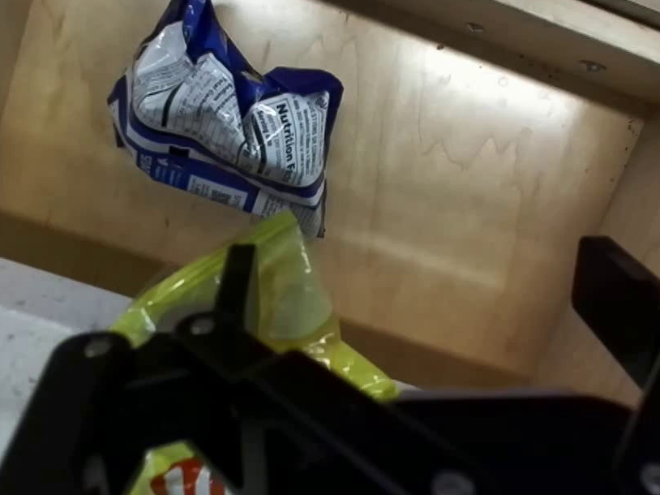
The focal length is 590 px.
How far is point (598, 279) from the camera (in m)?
0.146
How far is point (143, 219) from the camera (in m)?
0.339
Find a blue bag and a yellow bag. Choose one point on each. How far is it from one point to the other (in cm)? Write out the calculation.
Blue bag: pixel (223, 126), depth ≈ 24.5 cm
Yellow bag: pixel (298, 325), depth ≈ 16.8 cm
Difference in the image plane ≈ 7.3 cm
Depth difference = 24.5 - 16.8 = 7.7 cm
Straight-line distance = sqrt(difference in the image plane^2 + depth difference^2) = sqrt(7.3^2 + 7.7^2) = 10.6 cm
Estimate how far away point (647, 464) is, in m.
0.070
